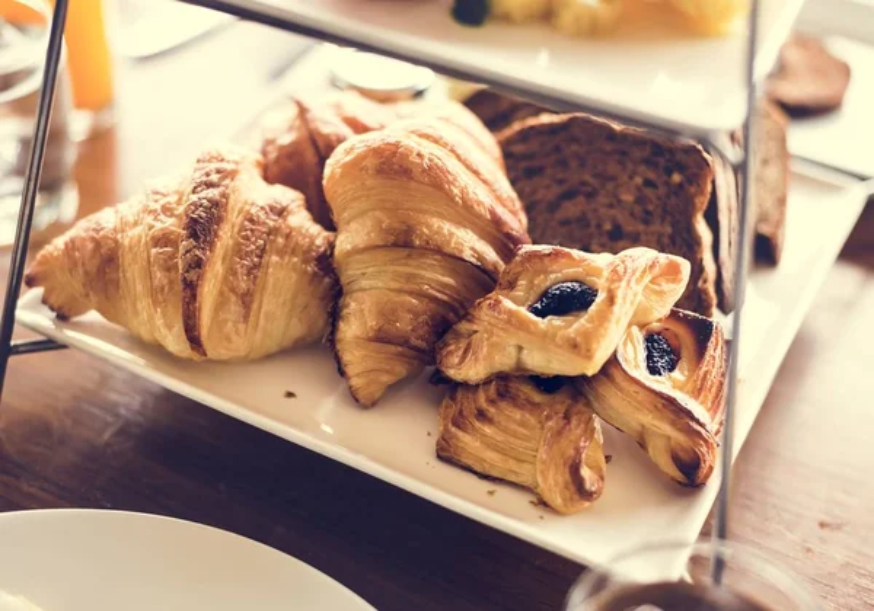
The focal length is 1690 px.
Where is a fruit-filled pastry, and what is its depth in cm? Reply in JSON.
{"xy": [560, 313], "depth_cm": 60.8}
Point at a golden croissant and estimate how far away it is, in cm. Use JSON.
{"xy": [200, 265], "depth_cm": 63.9}
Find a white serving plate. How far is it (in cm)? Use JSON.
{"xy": [414, 400], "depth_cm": 65.3}
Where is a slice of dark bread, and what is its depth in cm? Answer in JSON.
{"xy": [615, 192], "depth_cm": 71.0}
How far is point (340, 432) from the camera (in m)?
0.634
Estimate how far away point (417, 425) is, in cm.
64.1
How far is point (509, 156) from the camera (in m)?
0.726
